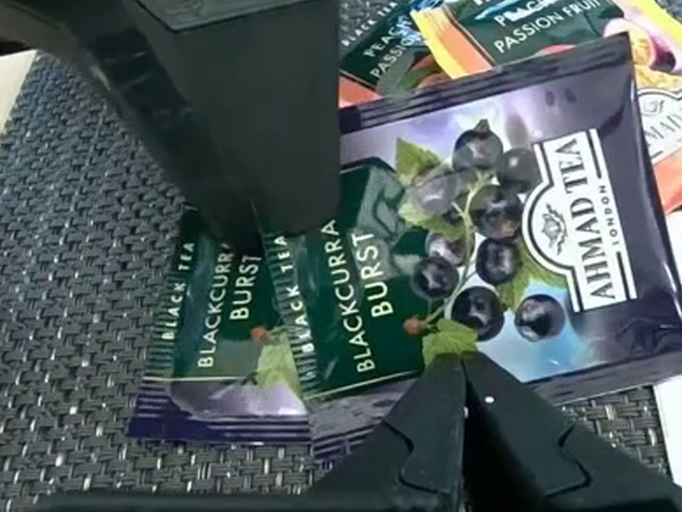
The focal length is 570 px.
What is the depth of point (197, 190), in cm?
11.0
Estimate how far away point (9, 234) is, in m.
0.132
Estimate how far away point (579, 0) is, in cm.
14.8
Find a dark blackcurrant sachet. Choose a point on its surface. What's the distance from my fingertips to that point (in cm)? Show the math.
Where the fingertips would meet: at (463, 383), depth: about 11.0 cm
Dark blackcurrant sachet: at (488, 251), depth: about 11.1 cm
Ahead = object depth - fingertip depth = 11.1 - 11.0 = 0.1 cm
Right of the fingertips: about 0.5 cm
Down from the fingertips: about -2.5 cm
Distance = sqrt(ahead^2 + right^2 + down^2) = sqrt(0.1^2 + 0.5^2 + (-2.5)^2) = 2.6 cm
